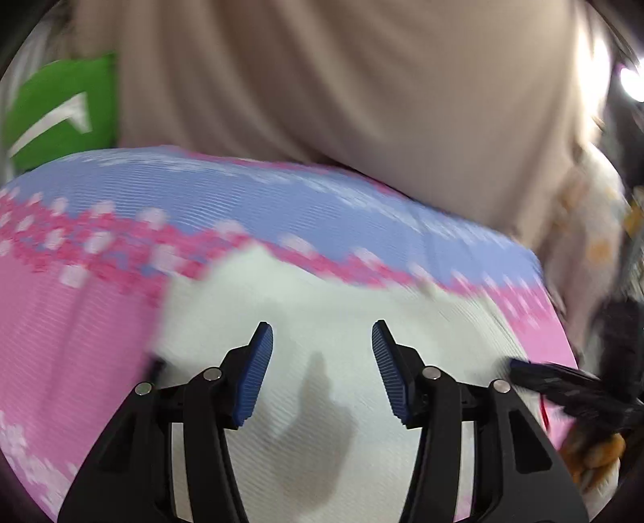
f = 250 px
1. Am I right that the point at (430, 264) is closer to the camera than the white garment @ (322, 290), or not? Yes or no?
no
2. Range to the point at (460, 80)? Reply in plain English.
Seen from the camera, the point at (460, 80) lies at a depth of 31.0 cm.
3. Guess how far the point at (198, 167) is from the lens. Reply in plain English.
As far as I can tell, the point at (198, 167) is 34.0 cm from the camera.
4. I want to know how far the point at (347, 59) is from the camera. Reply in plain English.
The z-distance from the camera to the point at (347, 59) is 30.1 cm.
